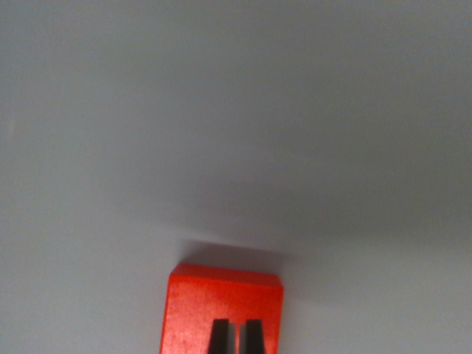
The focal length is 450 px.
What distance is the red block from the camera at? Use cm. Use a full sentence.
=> The image puts the red block at a depth of 17.0 centimetres.
